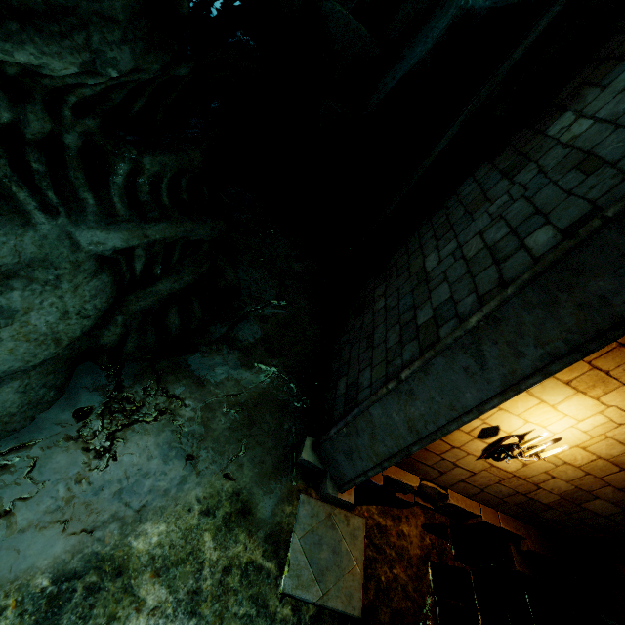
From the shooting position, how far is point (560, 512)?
16.6 ft

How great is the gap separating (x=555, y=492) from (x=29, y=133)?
7.73 metres

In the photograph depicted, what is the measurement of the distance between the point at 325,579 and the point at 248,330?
13.5 feet

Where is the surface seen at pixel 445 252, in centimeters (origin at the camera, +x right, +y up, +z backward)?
(214, 97, -502)

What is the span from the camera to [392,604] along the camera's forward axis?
13.8 ft

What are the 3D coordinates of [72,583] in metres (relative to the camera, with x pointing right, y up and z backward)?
(-2.30, -2.60, -3.00)

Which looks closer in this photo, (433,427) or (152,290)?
(433,427)

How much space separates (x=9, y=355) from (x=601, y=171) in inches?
250

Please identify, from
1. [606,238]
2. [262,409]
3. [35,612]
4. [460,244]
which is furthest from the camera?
[262,409]

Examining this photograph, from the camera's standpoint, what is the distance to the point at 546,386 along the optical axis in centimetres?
357

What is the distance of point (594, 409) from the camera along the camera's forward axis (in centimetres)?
367

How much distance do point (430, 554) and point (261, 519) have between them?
2861 mm

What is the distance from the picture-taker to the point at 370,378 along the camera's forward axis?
16.1 ft

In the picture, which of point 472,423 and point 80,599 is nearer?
point 80,599

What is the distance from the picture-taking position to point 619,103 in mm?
3525

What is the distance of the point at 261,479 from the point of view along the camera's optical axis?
440cm

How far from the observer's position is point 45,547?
307cm

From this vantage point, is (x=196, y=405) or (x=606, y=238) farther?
(x=196, y=405)

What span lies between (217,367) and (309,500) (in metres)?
2.48

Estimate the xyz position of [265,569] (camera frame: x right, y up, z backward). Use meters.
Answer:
(-0.57, -3.09, -3.76)

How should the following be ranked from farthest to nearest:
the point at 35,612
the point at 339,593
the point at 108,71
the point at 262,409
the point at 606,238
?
the point at 262,409 > the point at 339,593 > the point at 35,612 > the point at 606,238 > the point at 108,71

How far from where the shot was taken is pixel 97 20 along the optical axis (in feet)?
6.34

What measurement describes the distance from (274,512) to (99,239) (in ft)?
13.0
